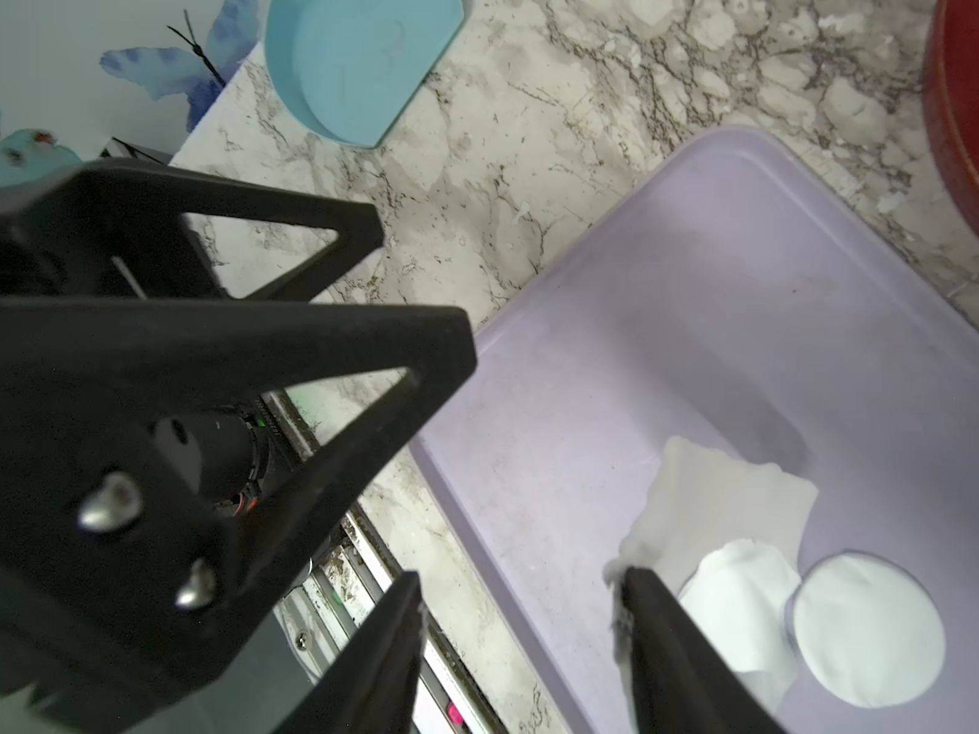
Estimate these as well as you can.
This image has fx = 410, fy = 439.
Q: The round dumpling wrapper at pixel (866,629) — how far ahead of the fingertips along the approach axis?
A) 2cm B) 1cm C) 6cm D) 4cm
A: C
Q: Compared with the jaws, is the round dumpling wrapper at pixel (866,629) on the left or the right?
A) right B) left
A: A
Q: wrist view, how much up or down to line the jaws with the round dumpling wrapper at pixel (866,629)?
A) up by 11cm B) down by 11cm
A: B
